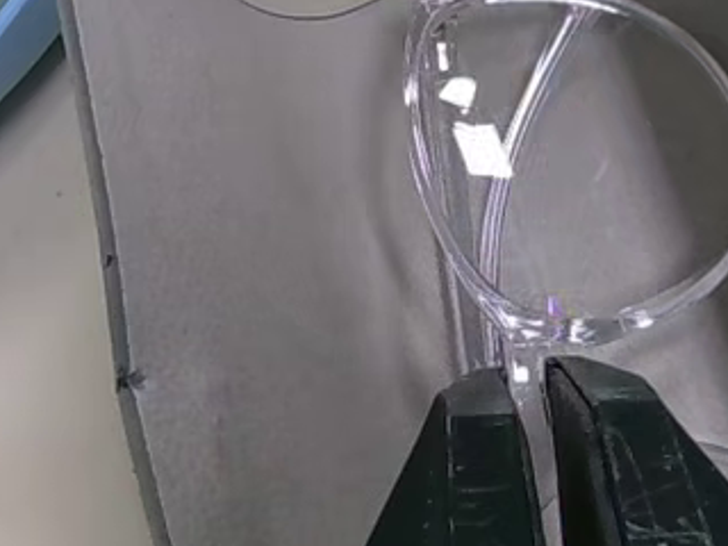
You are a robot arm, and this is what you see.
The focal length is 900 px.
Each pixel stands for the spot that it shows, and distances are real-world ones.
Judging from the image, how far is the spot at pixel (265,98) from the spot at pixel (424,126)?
1.0 inches
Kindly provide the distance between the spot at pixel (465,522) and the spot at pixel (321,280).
2.6 inches
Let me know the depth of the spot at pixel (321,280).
5.1 inches
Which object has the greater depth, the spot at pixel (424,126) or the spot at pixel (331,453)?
the spot at pixel (424,126)
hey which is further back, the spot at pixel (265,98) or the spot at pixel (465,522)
the spot at pixel (265,98)
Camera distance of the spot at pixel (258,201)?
4.9 inches
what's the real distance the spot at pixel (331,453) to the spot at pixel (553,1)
2.9 inches
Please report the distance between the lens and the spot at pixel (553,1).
5.3 inches
